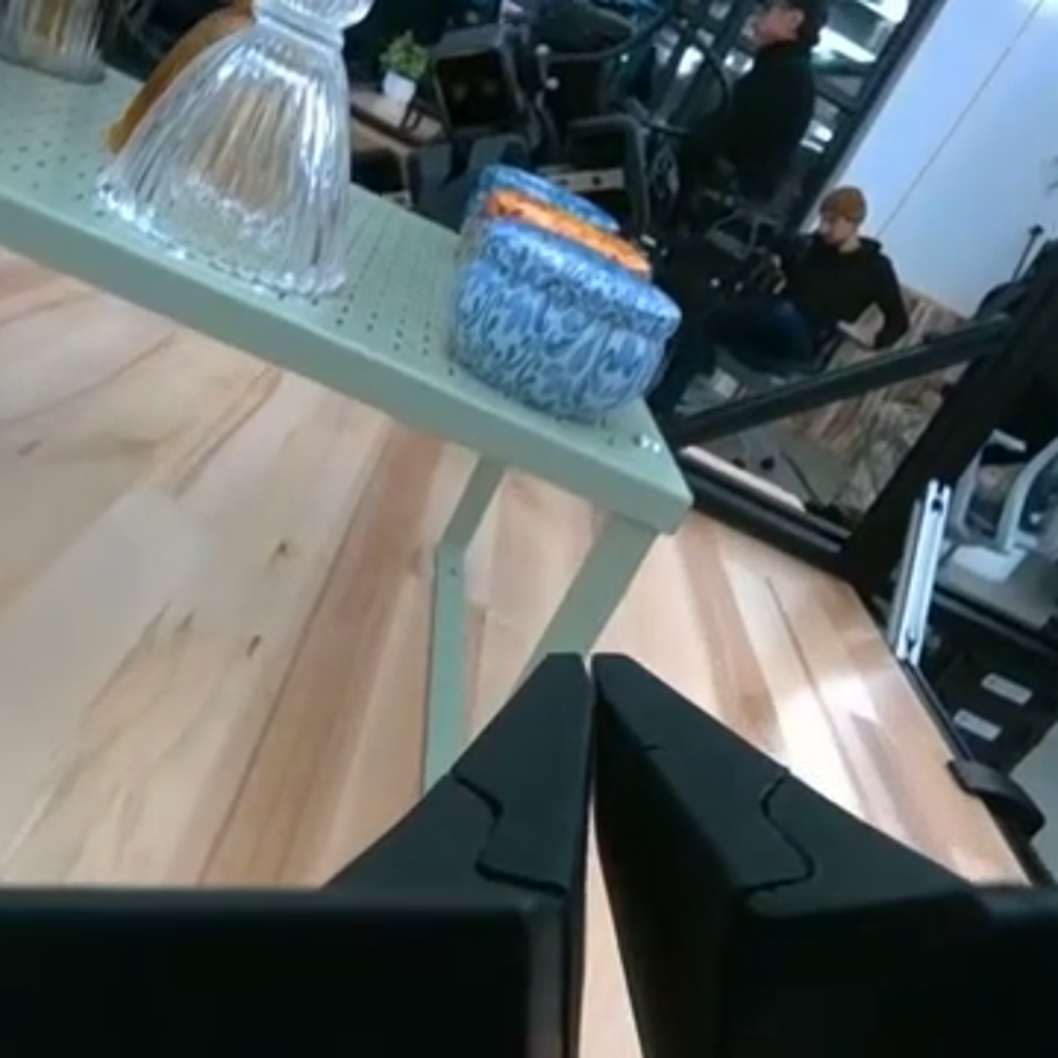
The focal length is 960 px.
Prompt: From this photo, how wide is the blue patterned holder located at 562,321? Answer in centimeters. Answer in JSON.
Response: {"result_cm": 6.0}

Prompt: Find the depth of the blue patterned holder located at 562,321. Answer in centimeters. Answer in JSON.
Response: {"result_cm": 25.0}

